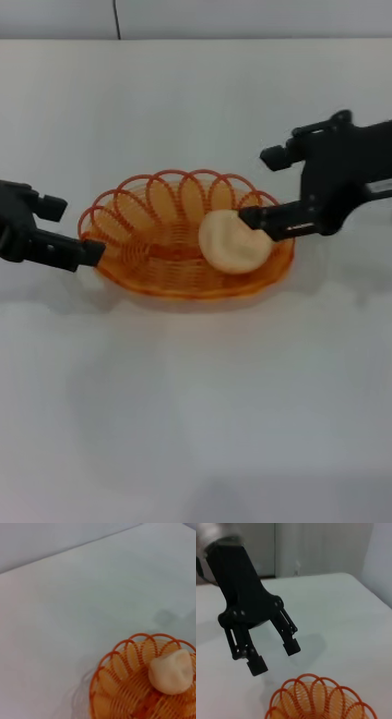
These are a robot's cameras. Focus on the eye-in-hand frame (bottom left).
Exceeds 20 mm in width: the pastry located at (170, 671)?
Yes.
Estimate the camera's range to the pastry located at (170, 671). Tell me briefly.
About 288 mm from the camera.
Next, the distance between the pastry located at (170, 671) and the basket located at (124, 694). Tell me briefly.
The distance is about 61 mm.
